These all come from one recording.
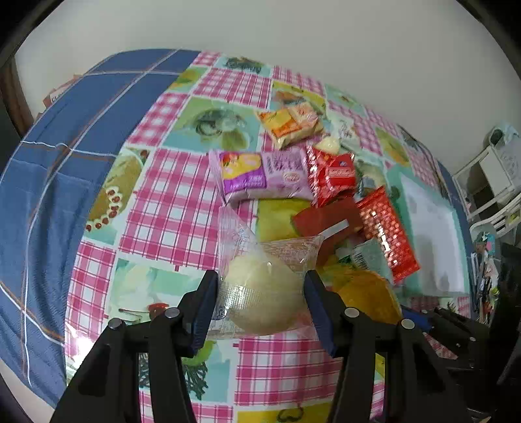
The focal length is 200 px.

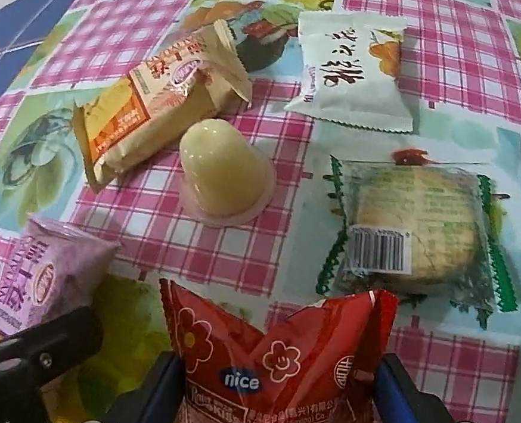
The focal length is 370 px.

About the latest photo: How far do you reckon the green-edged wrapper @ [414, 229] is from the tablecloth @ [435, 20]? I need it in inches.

I get 6.8 in.

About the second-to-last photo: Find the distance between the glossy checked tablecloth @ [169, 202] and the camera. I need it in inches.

About 7.2 in.

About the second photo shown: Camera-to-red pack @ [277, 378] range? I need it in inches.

The red pack @ [277, 378] sits about 3.7 in away.

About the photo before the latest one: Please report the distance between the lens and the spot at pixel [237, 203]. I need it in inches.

That's 8.0 in.

